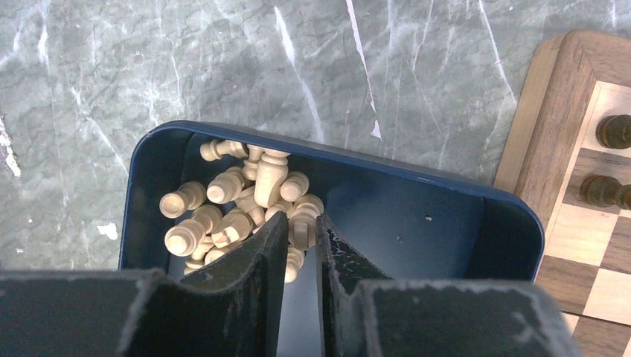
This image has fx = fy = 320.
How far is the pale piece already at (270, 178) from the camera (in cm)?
16.6
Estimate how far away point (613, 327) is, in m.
0.18
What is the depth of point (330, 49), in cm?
18.3
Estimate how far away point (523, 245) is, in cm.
14.7
